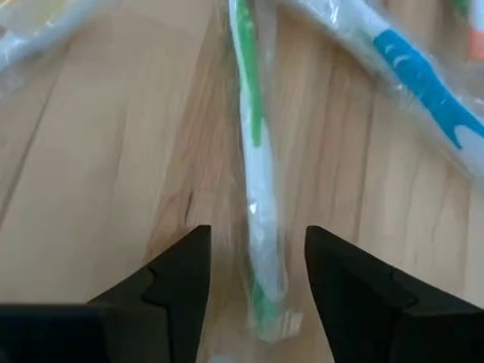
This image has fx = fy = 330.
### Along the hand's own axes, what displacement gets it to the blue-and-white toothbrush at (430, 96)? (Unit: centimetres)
right: 7 cm / up: 4 cm / forward: 3 cm

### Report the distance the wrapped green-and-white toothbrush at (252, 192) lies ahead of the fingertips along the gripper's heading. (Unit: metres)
~0.01 m

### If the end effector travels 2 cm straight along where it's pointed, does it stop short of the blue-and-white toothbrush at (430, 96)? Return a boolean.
true

